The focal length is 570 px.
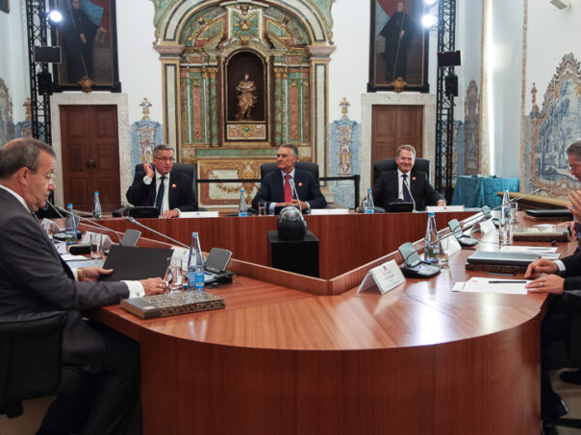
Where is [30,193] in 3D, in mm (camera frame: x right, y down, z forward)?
(-958, -89, 2110)

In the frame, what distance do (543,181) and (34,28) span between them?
8438mm

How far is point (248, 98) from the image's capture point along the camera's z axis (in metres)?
10.3

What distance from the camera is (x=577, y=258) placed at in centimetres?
266

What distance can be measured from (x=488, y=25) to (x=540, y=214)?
17.8ft

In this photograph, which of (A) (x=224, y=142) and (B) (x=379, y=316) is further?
(A) (x=224, y=142)

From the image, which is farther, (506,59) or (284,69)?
(284,69)

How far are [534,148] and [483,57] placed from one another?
2200mm

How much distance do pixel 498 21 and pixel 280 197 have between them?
536 centimetres

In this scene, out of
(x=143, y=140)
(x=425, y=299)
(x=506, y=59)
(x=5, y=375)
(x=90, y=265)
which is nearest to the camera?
(x=5, y=375)

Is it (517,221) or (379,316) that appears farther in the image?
(517,221)

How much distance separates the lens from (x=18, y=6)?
9.71 m

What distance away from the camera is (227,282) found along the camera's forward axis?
2.44m

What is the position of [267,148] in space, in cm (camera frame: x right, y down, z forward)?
(-41, -125, 1024)

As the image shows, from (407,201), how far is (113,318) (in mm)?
4251

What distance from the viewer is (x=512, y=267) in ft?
8.63

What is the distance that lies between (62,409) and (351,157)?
8.41 m

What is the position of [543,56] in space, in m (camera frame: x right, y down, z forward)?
(3.27, -2.09, 7.28)

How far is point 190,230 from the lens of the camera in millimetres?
4461

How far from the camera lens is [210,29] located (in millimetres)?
10169

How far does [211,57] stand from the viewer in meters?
10.1

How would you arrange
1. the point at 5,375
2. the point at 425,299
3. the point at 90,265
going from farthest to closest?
the point at 90,265, the point at 425,299, the point at 5,375

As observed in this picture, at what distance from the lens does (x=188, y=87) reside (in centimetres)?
1017
